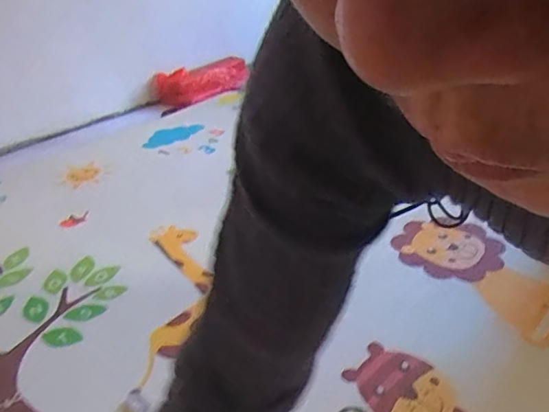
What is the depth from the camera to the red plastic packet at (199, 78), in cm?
162.2
